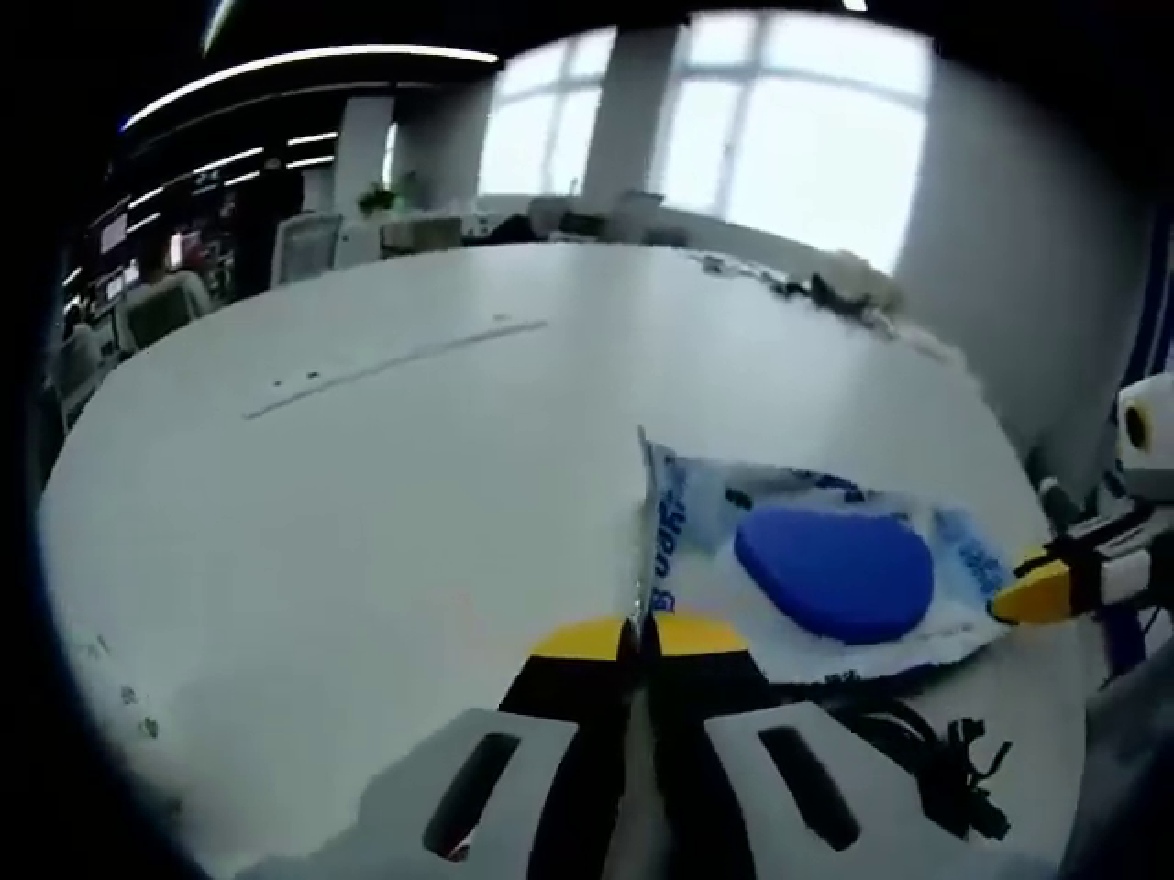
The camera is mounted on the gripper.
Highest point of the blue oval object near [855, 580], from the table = 1.7 cm
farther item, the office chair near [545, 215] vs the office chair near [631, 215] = the office chair near [545, 215]
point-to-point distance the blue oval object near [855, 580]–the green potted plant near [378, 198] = 364.7 cm
